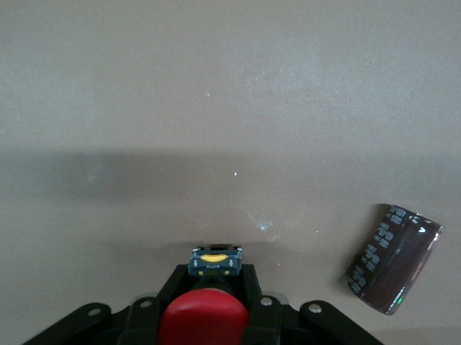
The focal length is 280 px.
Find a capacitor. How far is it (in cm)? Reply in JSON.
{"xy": [395, 259], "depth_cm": 16.2}
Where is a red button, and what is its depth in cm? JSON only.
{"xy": [203, 320], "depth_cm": 10.5}
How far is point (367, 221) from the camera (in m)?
0.18
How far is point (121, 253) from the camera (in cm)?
17.9
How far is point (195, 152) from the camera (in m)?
0.17
